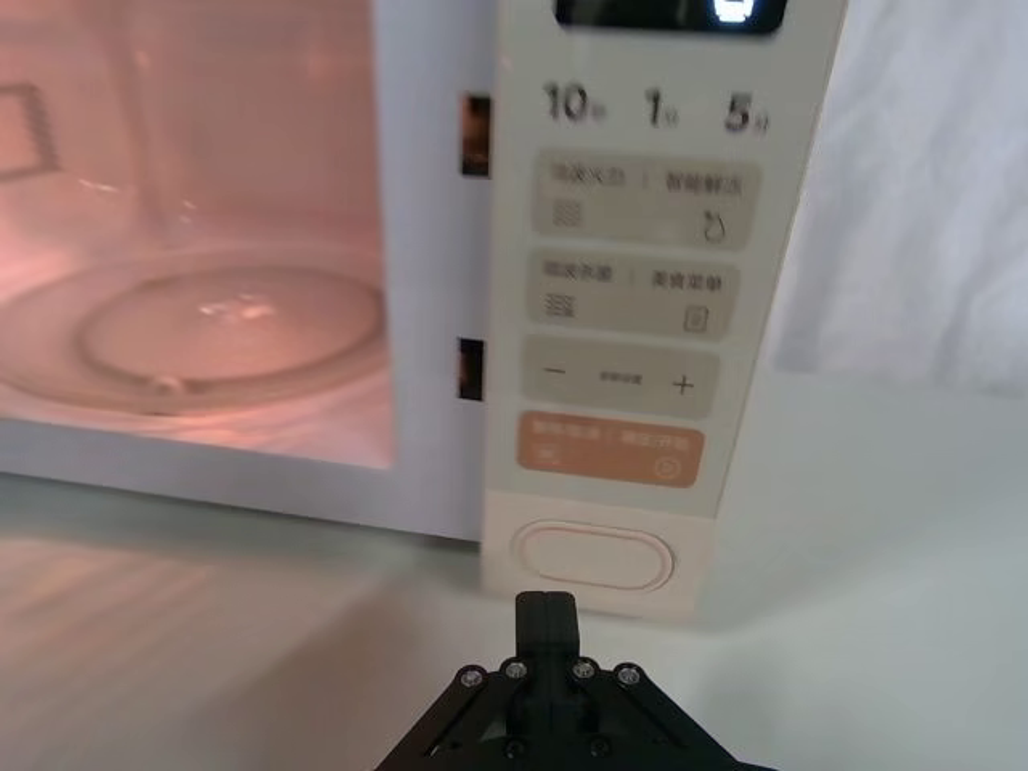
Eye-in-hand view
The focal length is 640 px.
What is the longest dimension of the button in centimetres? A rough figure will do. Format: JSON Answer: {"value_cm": 6}
